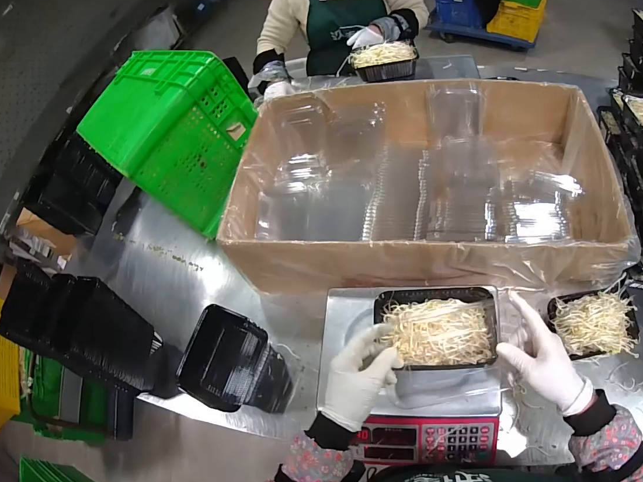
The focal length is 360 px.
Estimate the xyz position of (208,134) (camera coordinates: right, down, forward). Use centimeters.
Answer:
(-26.8, -25.0, 78.6)

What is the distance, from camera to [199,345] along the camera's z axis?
25.80 inches

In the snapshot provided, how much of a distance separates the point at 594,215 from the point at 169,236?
108.7 centimetres

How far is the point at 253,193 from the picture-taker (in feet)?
2.517

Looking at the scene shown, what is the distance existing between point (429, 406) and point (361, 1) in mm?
1102

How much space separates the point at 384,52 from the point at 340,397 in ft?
2.773

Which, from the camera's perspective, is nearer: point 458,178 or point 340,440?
point 340,440

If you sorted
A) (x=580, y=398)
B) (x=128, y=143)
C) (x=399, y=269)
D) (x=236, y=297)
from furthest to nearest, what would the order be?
(x=236, y=297) > (x=128, y=143) > (x=399, y=269) > (x=580, y=398)

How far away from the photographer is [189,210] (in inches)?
33.04

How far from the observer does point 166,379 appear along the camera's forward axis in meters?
0.768

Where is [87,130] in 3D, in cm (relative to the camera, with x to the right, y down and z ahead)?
(-66.6, -31.9, 82.3)

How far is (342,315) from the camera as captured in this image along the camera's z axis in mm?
592

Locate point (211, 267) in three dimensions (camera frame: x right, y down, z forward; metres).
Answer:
(-0.288, 0.066, 0.909)

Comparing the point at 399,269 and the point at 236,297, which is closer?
the point at 399,269

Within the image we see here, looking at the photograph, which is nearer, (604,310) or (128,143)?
(604,310)

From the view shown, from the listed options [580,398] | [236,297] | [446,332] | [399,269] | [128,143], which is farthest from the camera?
[236,297]

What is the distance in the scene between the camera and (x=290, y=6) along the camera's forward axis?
3.269 ft

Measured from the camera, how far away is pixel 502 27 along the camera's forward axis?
2085mm

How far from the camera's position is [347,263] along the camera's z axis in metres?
0.606

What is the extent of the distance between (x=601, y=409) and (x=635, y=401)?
32.4cm

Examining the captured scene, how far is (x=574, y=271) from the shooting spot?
0.483 metres

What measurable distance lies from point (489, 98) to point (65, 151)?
4.294 ft

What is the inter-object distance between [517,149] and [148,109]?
0.856m
